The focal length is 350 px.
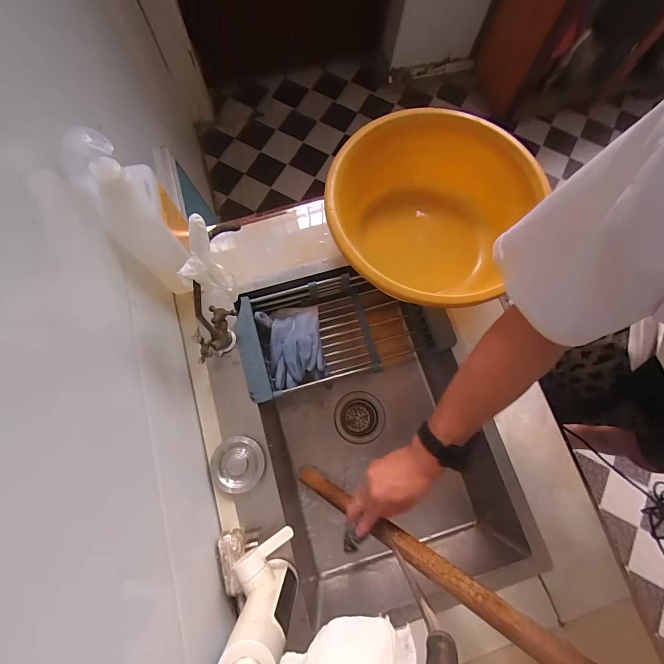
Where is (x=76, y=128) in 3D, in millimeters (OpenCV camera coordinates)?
(-266, -213, 361)

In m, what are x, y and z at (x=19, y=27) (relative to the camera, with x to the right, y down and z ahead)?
(-1.016, -0.991, 1.126)

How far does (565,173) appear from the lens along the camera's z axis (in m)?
1.498

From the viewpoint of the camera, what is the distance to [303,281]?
655 mm

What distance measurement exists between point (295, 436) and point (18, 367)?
0.475 m

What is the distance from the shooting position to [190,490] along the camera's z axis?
53.6 centimetres

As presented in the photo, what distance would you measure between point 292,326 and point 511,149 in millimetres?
494

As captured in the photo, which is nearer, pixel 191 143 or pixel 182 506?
pixel 182 506

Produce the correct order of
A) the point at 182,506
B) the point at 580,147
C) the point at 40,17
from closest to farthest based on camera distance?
1. the point at 182,506
2. the point at 40,17
3. the point at 580,147

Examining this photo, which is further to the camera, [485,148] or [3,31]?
[3,31]

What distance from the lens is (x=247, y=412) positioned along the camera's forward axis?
24.27 inches

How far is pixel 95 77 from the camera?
1.271m

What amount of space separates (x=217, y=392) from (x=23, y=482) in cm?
27.1

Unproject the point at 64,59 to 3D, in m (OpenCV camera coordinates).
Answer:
(-0.939, -0.955, 1.215)

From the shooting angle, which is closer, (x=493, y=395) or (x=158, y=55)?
(x=493, y=395)

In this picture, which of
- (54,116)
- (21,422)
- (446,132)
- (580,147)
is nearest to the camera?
(21,422)

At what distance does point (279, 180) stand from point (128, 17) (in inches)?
26.32

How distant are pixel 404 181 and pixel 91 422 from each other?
0.653 m

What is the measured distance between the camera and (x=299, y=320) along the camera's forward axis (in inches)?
26.64

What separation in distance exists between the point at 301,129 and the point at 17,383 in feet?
4.936

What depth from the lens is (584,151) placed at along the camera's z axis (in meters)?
1.540

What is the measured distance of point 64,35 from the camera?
3.771 feet

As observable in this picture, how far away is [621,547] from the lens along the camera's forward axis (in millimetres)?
1162
